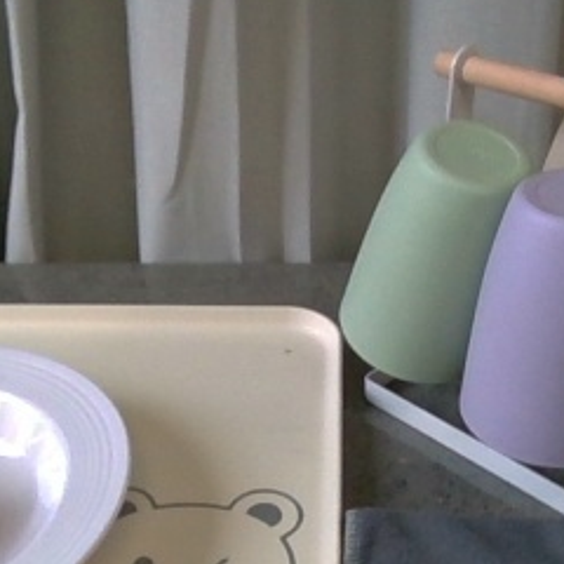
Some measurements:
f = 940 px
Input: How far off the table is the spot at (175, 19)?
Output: 17 centimetres.
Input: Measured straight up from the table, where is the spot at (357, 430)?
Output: 0 centimetres.
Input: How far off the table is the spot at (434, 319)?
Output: 9 centimetres.
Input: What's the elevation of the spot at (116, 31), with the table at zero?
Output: 16 centimetres.
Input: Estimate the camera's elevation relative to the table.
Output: 30 centimetres.
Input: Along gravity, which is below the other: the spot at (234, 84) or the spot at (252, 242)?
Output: The spot at (252, 242).
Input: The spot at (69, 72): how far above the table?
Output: 13 centimetres.
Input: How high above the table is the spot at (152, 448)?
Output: 0 centimetres.
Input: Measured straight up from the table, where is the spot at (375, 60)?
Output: 14 centimetres.
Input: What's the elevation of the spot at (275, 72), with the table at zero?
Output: 13 centimetres.
